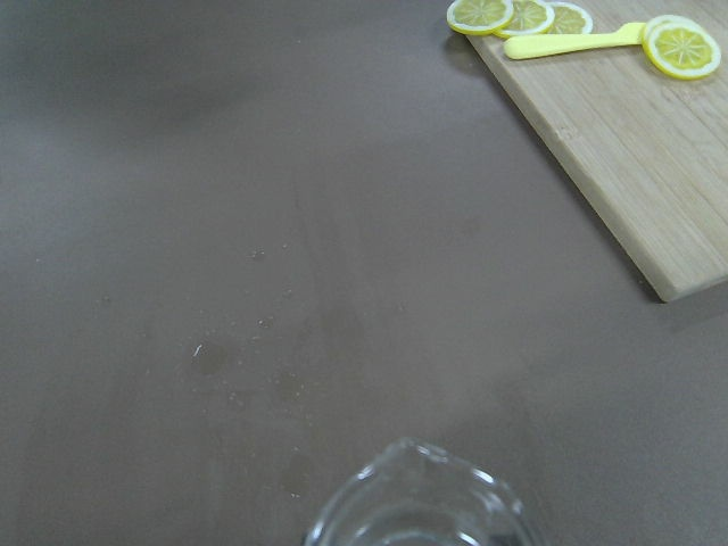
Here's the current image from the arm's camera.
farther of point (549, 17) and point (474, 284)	point (549, 17)
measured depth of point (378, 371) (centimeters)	32.8
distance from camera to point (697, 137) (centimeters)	39.2
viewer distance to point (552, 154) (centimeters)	41.3
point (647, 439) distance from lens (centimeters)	30.0
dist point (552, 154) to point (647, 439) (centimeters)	22.0
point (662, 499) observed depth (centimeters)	28.4
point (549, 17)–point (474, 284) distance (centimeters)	26.4
